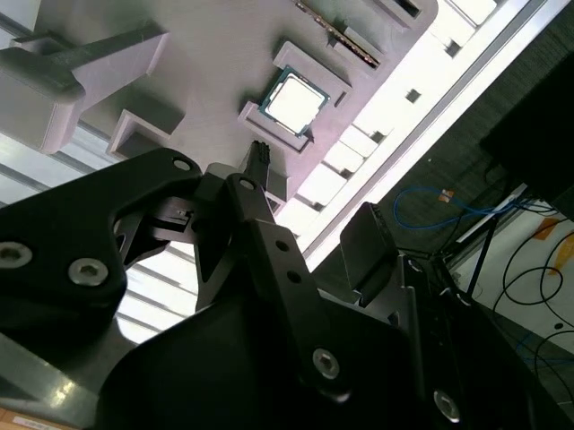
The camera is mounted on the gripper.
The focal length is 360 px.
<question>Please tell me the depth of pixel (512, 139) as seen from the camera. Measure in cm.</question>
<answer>About 110.3 cm from the camera.</answer>
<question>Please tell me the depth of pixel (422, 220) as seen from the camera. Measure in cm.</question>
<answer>About 137.4 cm from the camera.</answer>
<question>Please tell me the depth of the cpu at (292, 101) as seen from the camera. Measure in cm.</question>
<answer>About 24.8 cm from the camera.</answer>
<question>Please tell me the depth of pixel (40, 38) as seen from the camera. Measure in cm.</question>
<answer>About 22.5 cm from the camera.</answer>
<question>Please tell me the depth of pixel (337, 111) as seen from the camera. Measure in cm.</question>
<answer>About 26.6 cm from the camera.</answer>
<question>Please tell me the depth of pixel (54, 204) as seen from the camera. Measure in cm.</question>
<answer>About 7.4 cm from the camera.</answer>
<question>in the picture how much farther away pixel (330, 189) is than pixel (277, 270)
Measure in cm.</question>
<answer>Around 23.1 cm, I think.</answer>
